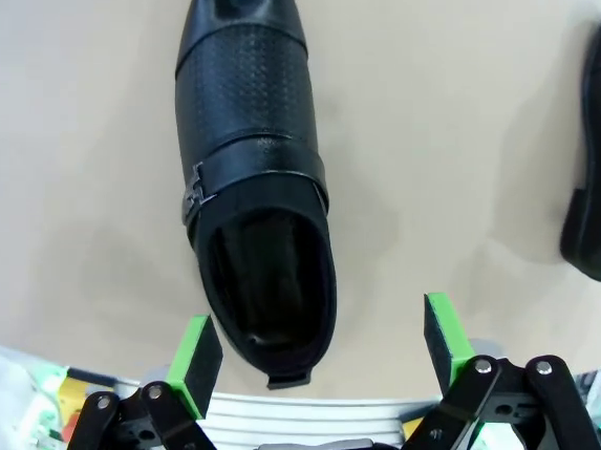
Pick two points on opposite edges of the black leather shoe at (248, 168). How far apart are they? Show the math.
True size ≈ 7.9 cm
Endpoints: (183, 174), (321, 162)
Apparent size = √((321 − 183)² + (174 − 162)²) = 139 px
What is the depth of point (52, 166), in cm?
24.3
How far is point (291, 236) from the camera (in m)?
0.205
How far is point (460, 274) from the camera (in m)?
0.314
